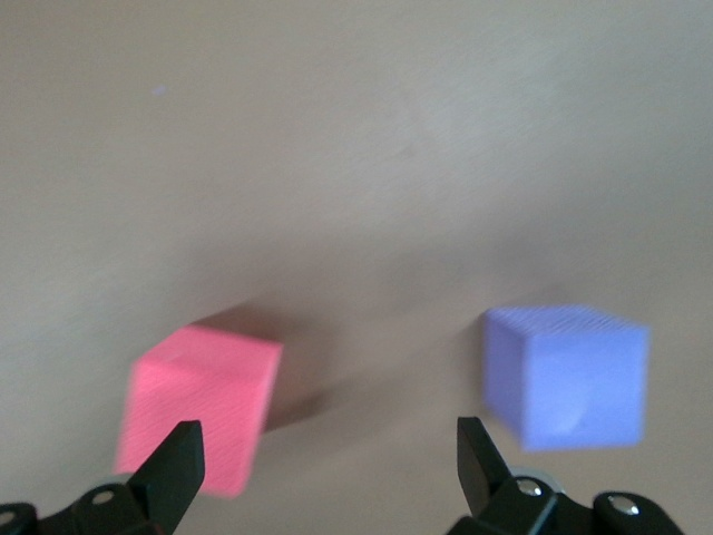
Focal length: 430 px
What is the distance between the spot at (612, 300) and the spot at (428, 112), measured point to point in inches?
around 6.4 in
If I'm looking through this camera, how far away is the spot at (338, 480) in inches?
around 10.8 in
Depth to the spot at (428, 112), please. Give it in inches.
around 9.8 in
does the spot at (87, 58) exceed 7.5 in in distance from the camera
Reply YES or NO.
YES
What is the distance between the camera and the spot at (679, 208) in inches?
around 10.3 in
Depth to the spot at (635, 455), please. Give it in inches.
around 11.1 in
